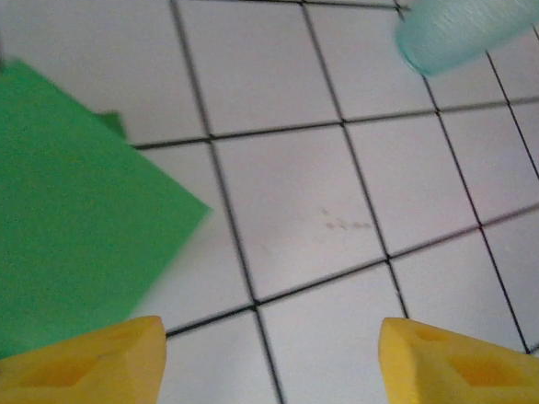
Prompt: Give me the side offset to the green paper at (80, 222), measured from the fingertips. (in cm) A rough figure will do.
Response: Left: 8cm.

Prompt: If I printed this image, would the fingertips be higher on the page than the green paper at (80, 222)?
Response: No.

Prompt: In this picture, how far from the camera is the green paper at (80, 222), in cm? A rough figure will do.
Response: About 15cm.

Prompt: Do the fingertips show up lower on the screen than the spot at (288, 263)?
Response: Yes.

